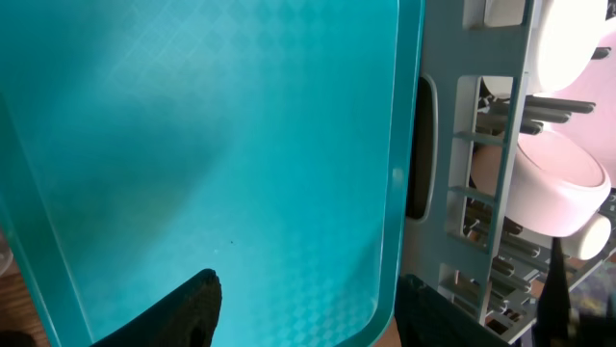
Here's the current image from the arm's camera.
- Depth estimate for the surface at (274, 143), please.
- about 24.3 cm
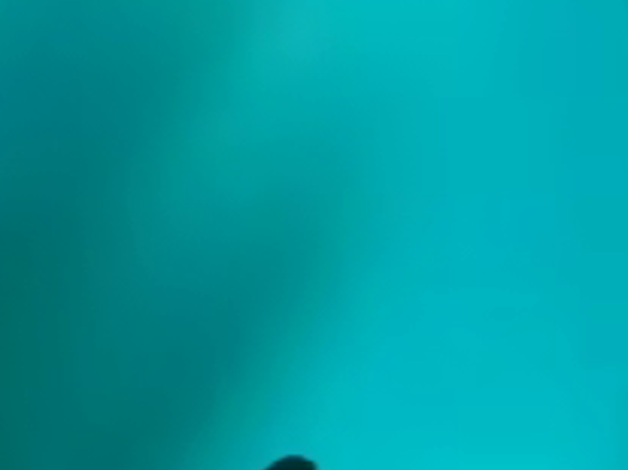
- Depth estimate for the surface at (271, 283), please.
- about 35.1 cm
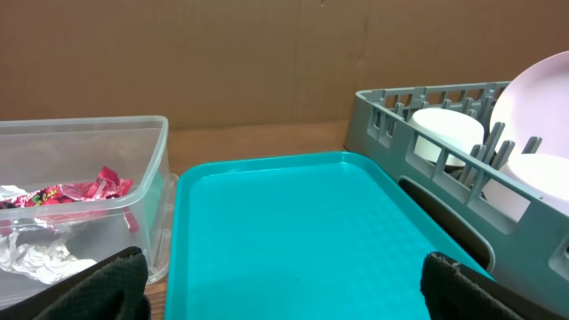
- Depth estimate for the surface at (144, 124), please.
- about 36.3 cm
